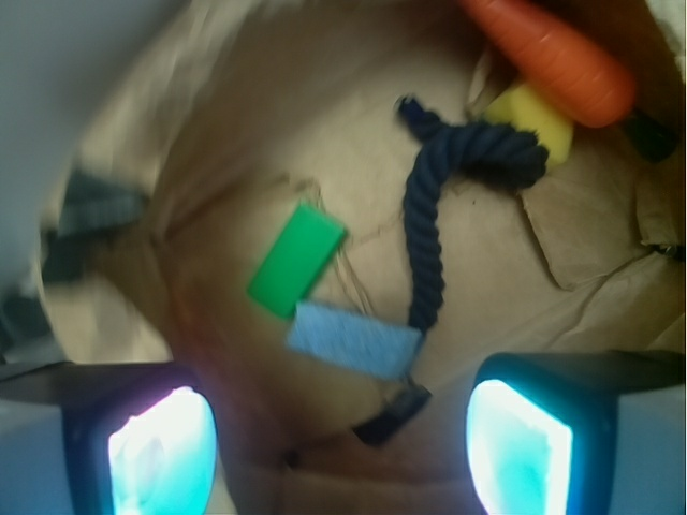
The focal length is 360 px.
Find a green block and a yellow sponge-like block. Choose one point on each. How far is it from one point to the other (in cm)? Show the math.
Green block: pixel (296, 261), depth: about 19.0 cm
Yellow sponge-like block: pixel (531, 116), depth: about 15.9 cm
Difference across the image: about 13.1 cm
Depth difference = 19.0 - 15.9 = 3.1 cm
Straight-line distance = sqrt(difference across the image^2 + depth difference^2) = sqrt(13.1^2 + 3.1^2) = 13.5 cm
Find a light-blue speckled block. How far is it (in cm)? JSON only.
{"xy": [354, 338], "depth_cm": 17.0}
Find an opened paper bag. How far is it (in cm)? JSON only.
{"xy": [215, 129], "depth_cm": 17.7}
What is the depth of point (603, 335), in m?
0.18
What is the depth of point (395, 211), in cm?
20.1
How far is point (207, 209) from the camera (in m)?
0.20
